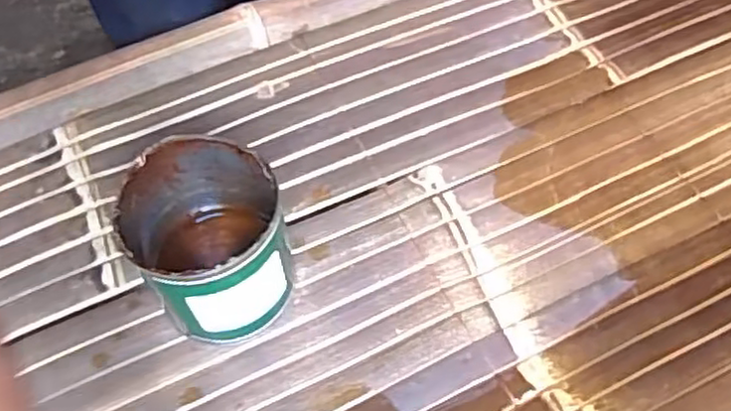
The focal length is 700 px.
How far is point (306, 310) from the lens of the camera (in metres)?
0.508

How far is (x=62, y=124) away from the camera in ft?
1.944

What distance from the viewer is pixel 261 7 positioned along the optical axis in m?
0.646

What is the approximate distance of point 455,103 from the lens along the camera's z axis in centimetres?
61.2

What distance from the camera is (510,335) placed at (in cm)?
49.9

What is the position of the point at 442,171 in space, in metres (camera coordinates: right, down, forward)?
(0.063, -0.028, 0.570)

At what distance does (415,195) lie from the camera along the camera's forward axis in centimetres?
56.0

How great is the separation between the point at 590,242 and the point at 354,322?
193mm

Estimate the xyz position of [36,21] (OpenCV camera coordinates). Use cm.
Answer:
(-52.4, -29.3, 110.6)

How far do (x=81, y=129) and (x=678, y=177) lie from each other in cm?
50.1

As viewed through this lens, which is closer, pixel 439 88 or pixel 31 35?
pixel 439 88

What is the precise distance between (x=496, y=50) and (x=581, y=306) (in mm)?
260

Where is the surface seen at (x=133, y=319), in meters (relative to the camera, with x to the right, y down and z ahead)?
(-0.169, 0.083, 0.507)

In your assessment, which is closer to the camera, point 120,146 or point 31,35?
point 120,146

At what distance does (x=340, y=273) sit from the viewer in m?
0.523

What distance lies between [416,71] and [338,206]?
15.6cm

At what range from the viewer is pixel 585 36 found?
647mm

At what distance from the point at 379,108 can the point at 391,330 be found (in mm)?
199

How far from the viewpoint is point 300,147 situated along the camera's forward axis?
1.910 feet

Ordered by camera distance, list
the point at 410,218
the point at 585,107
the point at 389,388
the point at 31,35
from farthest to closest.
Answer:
1. the point at 31,35
2. the point at 585,107
3. the point at 410,218
4. the point at 389,388

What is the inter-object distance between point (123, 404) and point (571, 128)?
16.28 inches

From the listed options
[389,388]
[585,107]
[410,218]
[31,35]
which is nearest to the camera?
[389,388]

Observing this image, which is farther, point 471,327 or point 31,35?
point 31,35
